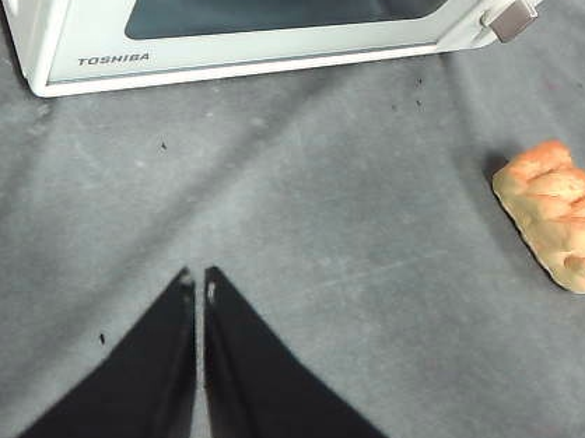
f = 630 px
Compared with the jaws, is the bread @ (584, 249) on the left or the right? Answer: right
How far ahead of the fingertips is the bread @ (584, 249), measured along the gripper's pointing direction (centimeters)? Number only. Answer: 25.7
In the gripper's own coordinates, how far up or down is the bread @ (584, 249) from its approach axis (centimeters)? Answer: 14.4 down
